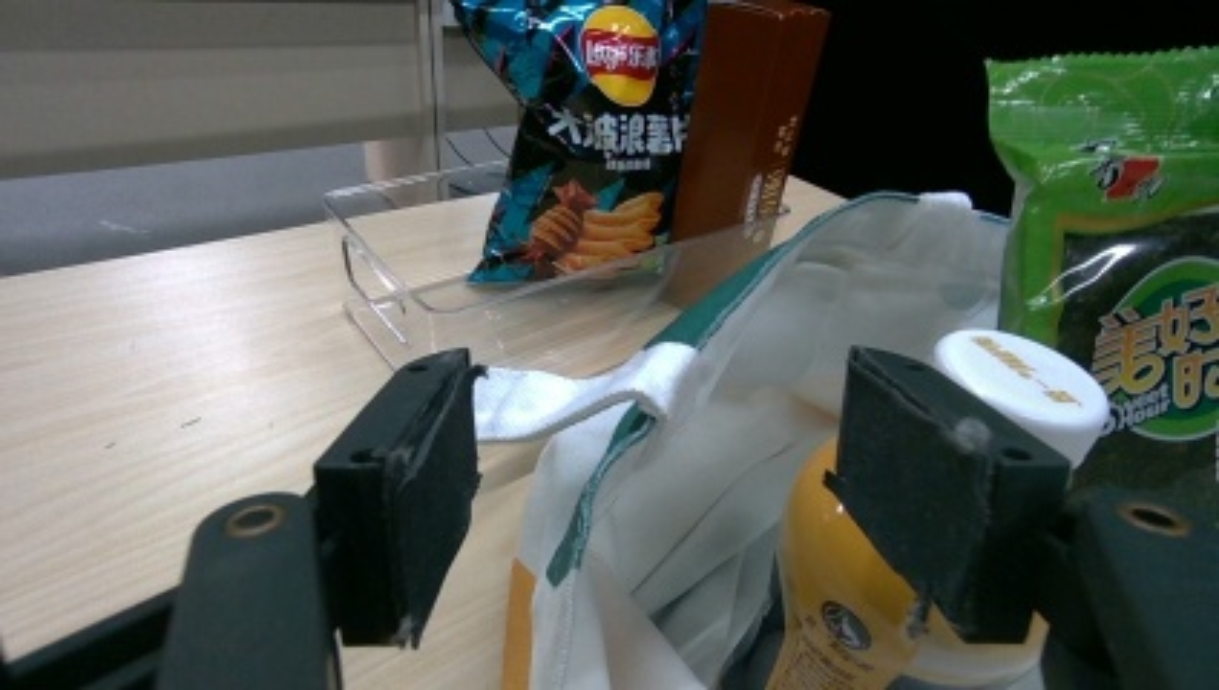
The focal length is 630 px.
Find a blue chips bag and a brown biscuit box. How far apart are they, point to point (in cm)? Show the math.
Blue chips bag: at (596, 148), depth: about 37.0 cm
Brown biscuit box: at (740, 130), depth: about 36.0 cm
Gap in the image plane: about 8.4 cm
Depth gap = 37.0 - 36.0 = 1.0 cm
Straight-line distance = sqrt(gap in the image plane^2 + depth gap^2) = sqrt(8.4^2 + 1.0^2) = 8.5 cm
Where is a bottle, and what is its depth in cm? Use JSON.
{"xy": [866, 605], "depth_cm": 12.9}
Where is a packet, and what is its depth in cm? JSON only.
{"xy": [1122, 260], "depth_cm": 17.3}
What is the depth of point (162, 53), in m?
1.258
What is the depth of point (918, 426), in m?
0.073
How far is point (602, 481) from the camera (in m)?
0.141
